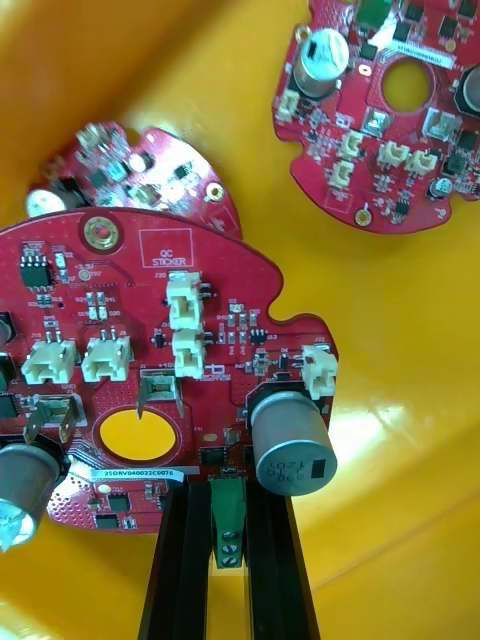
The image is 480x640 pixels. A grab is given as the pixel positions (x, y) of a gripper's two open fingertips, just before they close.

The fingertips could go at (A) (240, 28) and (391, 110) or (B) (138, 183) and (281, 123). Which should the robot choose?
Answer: A

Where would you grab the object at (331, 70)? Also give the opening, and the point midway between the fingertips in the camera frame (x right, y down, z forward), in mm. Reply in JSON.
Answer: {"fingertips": [[278, 29], [329, 128]], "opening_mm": 38, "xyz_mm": [26, -82, 139]}

